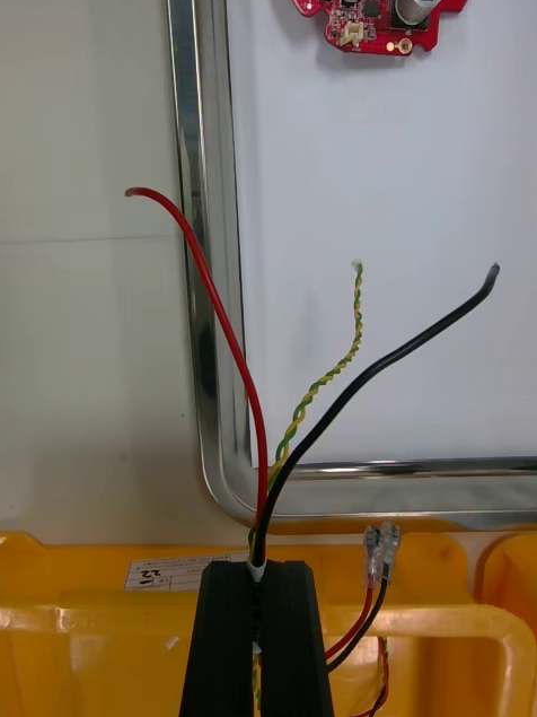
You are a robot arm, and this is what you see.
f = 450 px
Roughly how far is the bin seen at x=111, y=629 from the spot at x=212, y=352 in the actual scene? Report lengths in centimeters.
Answer: 13
What's the distance to the spot at x=383, y=268 from the camera position? Report lengths in centimeters.
Answer: 22
How far off is the bin seen at x=111, y=629 from whoever took this picture? Report lengths in centimeters.
Answer: 20
